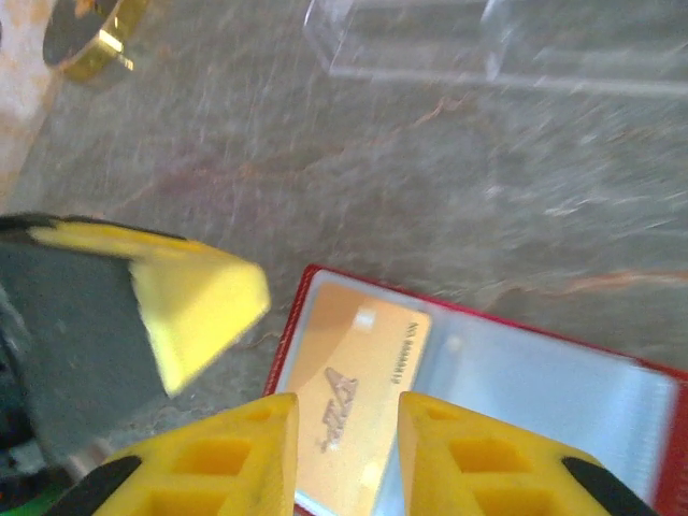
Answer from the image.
1. In 3D, how far are the fingertips from the gold credit card at (361, 346)? Answer in a sentence.
The gap from the gripper tips to the gold credit card at (361, 346) is around 3.3 inches.
